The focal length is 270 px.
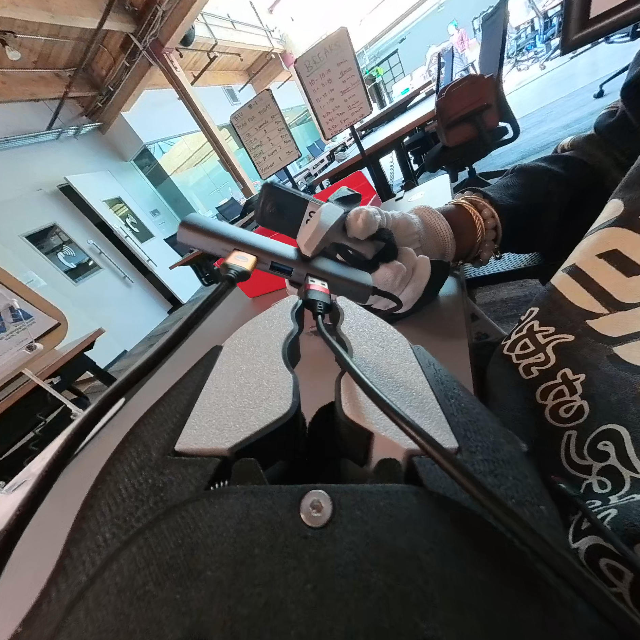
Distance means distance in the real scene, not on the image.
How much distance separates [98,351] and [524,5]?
783.2cm

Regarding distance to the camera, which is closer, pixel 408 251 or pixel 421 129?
pixel 408 251

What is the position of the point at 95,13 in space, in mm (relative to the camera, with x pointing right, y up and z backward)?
(-2523, 3451, -3078)

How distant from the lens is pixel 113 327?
4208mm

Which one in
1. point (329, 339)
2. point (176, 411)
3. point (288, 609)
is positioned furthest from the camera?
point (329, 339)

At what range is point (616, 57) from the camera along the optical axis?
286.5 cm

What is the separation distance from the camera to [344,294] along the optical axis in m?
0.17

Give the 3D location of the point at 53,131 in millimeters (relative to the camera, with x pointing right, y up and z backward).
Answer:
(-3657, 2590, -3754)

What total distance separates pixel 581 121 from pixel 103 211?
5.91 meters

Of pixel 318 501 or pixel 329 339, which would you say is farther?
pixel 329 339

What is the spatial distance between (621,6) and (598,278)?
0.40 metres

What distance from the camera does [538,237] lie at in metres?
0.28

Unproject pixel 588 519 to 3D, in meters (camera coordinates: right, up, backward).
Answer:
(0.111, -0.083, -0.113)

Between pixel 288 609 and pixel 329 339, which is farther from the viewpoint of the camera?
pixel 329 339

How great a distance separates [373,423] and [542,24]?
6.35m

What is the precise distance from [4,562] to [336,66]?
1.61 m

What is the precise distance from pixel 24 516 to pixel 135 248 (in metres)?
5.43

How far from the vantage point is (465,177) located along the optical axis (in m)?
2.17

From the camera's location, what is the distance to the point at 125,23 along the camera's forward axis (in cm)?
339.3

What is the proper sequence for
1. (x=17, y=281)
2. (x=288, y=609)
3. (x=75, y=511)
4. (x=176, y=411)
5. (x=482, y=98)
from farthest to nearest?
(x=482, y=98)
(x=17, y=281)
(x=75, y=511)
(x=176, y=411)
(x=288, y=609)

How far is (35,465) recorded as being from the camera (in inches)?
18.32

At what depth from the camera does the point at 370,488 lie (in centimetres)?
5.2

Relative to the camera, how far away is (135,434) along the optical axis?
6.6 cm
